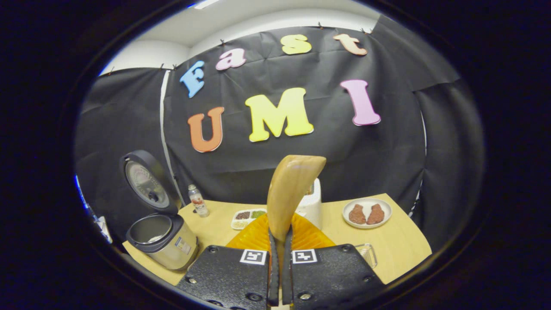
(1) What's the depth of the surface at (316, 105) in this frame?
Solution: 0.684 metres.
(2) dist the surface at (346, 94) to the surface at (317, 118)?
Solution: 0.244 metres.
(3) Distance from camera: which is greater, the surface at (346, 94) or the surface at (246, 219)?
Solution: The surface at (346, 94).
